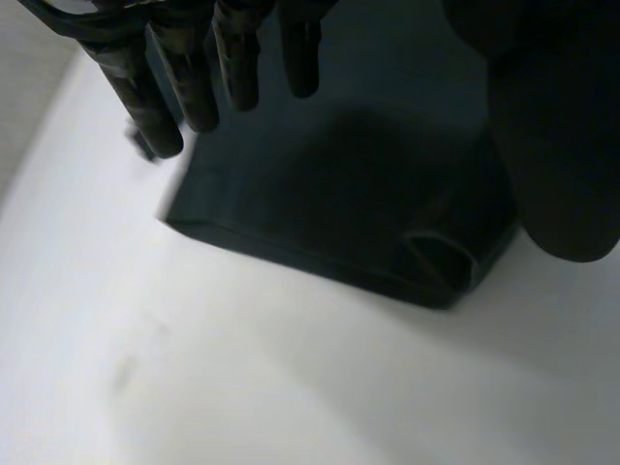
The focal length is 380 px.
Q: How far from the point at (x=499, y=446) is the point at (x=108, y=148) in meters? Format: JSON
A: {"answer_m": 0.444}
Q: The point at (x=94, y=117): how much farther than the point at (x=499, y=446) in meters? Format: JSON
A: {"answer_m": 0.360}
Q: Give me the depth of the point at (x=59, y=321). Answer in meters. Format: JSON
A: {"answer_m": 0.359}
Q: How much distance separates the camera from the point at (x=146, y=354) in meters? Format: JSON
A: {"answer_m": 0.261}
